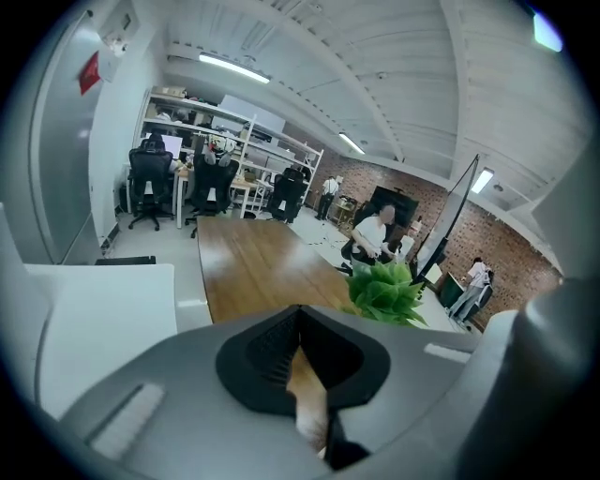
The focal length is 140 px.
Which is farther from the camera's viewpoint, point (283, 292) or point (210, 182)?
point (210, 182)

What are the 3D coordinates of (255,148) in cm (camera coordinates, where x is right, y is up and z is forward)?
(-101.1, 203.0, 279.4)

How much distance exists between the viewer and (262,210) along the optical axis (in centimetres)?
299.9

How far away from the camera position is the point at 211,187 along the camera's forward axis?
4.637ft

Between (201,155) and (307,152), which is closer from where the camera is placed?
(201,155)

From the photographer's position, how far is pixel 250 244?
634 millimetres

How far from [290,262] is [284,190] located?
170.7cm

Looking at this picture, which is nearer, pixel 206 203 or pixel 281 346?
pixel 281 346

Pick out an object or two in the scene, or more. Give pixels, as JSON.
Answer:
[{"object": "plant", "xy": [384, 290]}]

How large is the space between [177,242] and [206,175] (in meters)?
0.862

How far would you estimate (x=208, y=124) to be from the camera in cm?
196.4

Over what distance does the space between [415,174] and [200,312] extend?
211.70 inches

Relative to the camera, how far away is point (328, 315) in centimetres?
8.5

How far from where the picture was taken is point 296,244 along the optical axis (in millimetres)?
800

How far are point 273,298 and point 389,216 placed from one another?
1758 millimetres

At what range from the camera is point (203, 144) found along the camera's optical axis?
1.166 m

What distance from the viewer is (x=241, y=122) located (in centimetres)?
225.6

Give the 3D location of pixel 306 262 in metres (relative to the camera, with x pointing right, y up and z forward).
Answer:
(0.027, -0.112, 0.672)
